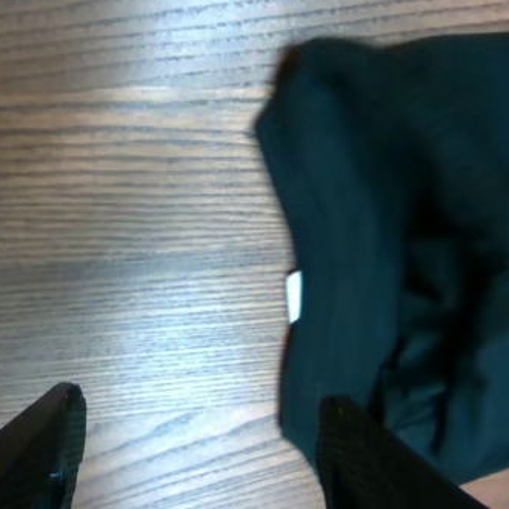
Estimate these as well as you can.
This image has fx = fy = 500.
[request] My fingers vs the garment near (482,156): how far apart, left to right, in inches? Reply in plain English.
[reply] Approximately 5.2 inches right.
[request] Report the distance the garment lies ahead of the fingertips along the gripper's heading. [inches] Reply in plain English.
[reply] The garment is 6.2 inches ahead.
